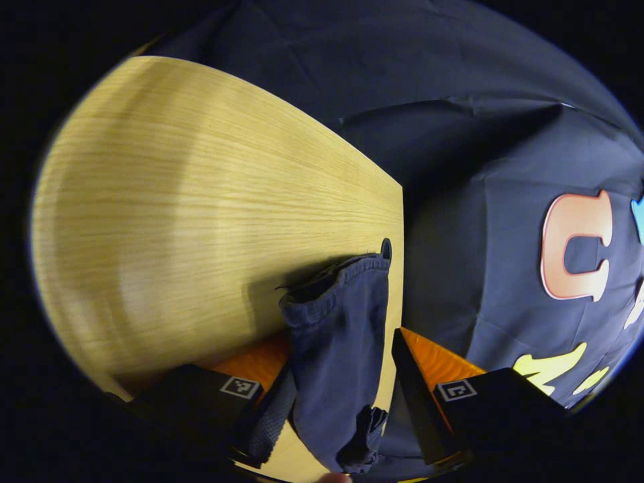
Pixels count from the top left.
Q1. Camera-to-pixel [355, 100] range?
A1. 0.403 meters

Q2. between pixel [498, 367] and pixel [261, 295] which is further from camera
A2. pixel [498, 367]

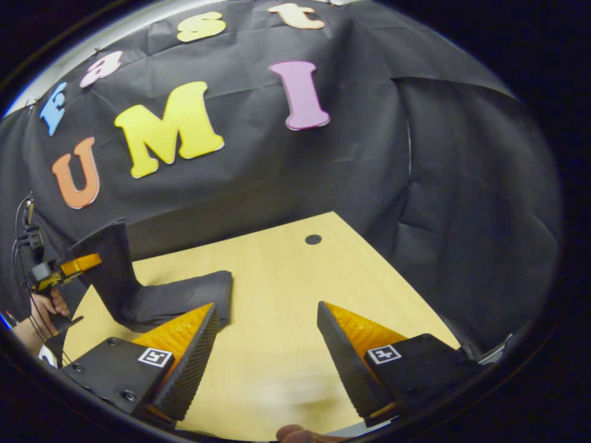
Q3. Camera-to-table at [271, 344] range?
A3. 0.308 meters

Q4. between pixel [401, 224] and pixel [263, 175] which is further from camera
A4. pixel [401, 224]

